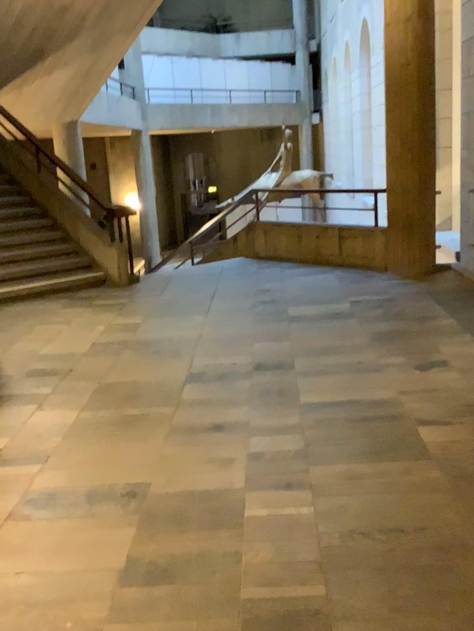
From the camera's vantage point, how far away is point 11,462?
147 inches

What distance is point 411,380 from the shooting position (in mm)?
4494

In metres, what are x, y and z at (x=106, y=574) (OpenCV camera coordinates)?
(-0.48, 0.96, 2.72)

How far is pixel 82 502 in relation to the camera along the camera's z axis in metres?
3.27

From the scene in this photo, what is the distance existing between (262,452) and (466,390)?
4.55ft

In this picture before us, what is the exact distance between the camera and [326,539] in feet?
9.35

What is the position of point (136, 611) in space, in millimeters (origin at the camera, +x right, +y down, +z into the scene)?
(-338, 1002, 2495)

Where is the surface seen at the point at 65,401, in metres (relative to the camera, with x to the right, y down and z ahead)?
(-1.07, 0.53, 4.55)

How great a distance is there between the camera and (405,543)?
279 cm

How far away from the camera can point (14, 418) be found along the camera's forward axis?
434 cm

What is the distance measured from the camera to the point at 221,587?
2.59m

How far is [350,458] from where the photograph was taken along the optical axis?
3527mm

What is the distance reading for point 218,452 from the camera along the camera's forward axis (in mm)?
3706
